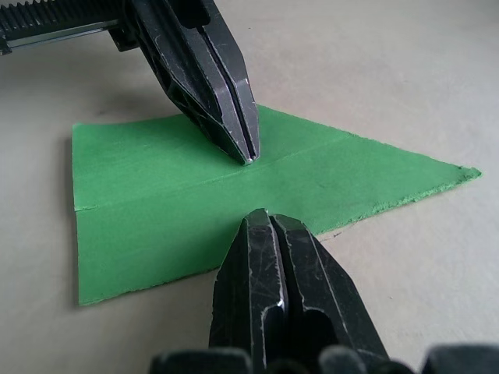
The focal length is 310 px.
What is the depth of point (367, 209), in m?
0.108
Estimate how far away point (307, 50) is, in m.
0.176
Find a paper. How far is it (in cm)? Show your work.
Location: (164, 200)
Edges: (77, 215), (478, 175)
Apparent span = sqrt((478 - 77)^2 + (215 - 175)^2) = 403 px
Real span ≈ 15.2 cm
Depth = focal length * real span / apparent span = 310 * 15.2 / 403 = 11.7 cm
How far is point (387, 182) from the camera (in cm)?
11.5
